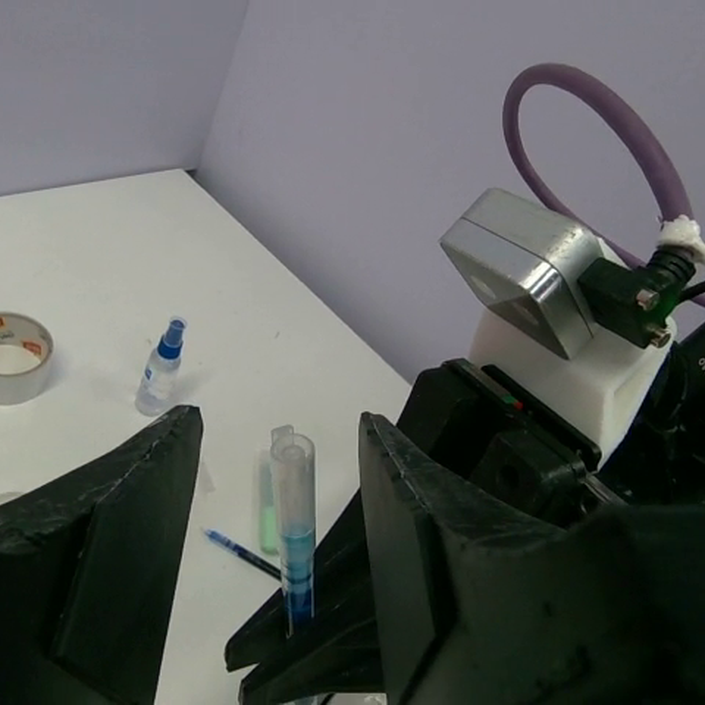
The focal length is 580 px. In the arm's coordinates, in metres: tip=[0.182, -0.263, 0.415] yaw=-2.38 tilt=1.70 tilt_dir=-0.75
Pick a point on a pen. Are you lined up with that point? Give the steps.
Pen: pixel (251, 558)
Going straight down, the gripper lands: below the picture
Gap right in the picture: about 0.124 m
Gap up in the picture: about 0.178 m
Picture right, in the arm's axes = (cos(yaw), sin(yaw)) = (cos(-2.38), sin(-2.38)) = (-0.724, -0.690)
Picture up, in the arm's axes = (-sin(yaw), cos(yaw)) = (0.690, -0.724)
Move = gap right * picture right + gap up * picture up = 0.124 * (-0.724, -0.690) + 0.178 * (0.690, -0.724) = (0.033, -0.214) m
Goal = tip + move = (0.182, -0.263) + (0.033, -0.214) = (0.215, -0.477) m
Length of the move = sqrt(0.033^2 + (-0.214)^2) = 0.217 m
Lined up (within 0.02 m)? 0.217 >= 0.02, so no
